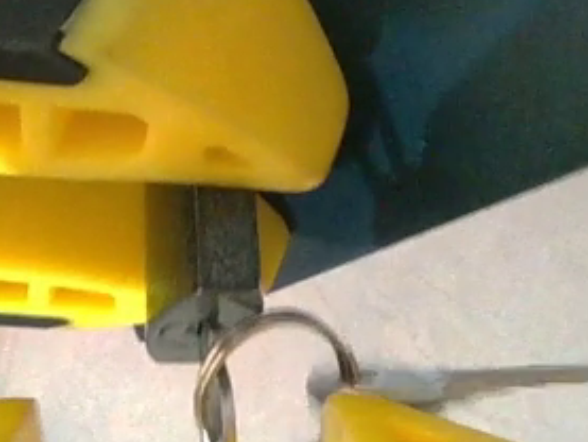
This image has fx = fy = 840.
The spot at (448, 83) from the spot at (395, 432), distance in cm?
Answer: 4.3 cm or so.
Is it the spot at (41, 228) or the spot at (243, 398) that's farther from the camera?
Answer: That would be the spot at (243, 398).
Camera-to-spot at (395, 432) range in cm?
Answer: It's about 8.6 cm away.
